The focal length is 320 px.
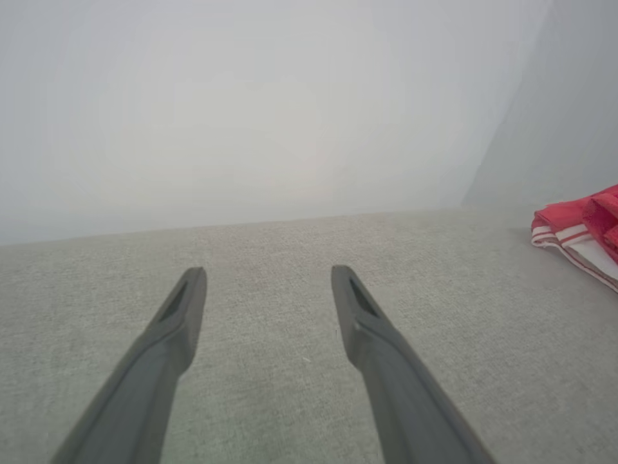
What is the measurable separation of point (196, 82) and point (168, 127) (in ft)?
0.220

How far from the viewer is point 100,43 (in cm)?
31.1

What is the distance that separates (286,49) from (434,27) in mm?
240

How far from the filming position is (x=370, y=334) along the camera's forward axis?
7.0cm

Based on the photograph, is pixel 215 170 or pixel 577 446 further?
pixel 215 170

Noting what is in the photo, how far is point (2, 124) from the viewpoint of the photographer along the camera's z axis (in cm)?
30.7

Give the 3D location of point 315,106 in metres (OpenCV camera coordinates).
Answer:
(0.010, -0.187, 0.469)

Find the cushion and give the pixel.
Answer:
(275, 386)

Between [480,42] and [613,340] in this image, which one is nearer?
[613,340]

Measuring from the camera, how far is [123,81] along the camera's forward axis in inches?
13.43

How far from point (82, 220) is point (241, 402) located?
0.396 m

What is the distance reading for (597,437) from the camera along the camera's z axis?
16.1 centimetres

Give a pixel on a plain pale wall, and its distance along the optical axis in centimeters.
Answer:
(185, 96), 38.1 centimeters

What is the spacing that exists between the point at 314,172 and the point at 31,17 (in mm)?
408

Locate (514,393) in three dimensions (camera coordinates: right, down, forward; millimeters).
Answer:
(106, 84, 173)

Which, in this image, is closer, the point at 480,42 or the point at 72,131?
the point at 72,131

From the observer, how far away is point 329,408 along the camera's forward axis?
15.3cm

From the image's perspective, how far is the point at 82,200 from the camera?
39.3cm

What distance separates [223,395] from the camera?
5.90 inches
